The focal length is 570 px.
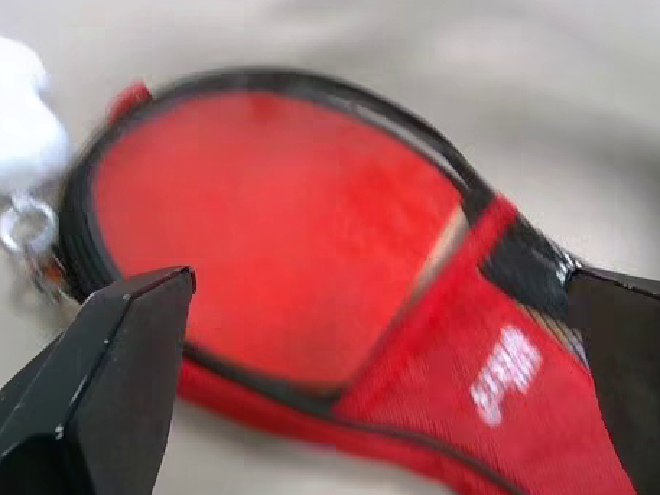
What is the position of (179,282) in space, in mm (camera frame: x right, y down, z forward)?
(-26, 6, 96)

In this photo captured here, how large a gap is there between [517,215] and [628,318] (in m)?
0.178

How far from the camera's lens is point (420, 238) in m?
0.247

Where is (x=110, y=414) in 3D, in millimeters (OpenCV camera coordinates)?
(-26, 20, 66)

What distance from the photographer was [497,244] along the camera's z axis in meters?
0.245

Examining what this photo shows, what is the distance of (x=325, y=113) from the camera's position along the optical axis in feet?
0.915

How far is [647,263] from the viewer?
11.62 inches

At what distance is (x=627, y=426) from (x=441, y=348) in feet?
0.428

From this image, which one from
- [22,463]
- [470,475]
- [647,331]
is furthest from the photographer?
[470,475]

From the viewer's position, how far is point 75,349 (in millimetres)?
68

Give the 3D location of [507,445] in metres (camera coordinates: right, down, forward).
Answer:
(0.063, 0.070, 0.199)

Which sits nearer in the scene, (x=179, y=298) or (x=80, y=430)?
(x=80, y=430)

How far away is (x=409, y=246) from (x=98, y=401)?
190 millimetres

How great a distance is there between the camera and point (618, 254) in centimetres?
29.5

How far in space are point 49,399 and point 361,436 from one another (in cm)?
14.9

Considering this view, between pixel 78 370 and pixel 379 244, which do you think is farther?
pixel 379 244

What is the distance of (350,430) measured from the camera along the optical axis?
0.636ft

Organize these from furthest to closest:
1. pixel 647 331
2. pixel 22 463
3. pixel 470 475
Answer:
pixel 470 475, pixel 647 331, pixel 22 463

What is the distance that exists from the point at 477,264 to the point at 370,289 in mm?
48

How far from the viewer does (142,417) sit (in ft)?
0.249

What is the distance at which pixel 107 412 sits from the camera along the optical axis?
6.6 cm

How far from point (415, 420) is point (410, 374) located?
0.054 ft

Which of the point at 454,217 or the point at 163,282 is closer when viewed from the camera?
the point at 163,282
